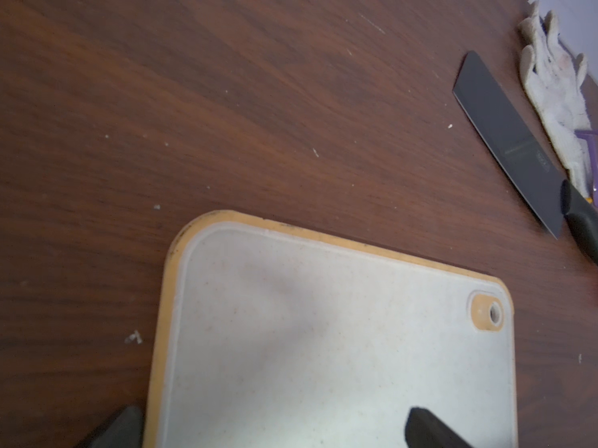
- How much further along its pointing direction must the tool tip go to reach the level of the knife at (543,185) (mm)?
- ~220 mm
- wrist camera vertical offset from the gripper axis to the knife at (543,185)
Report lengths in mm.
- 25 mm up
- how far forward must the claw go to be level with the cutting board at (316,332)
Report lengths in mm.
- ~39 mm
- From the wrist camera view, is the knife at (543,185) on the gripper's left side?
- nope
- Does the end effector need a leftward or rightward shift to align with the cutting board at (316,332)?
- right
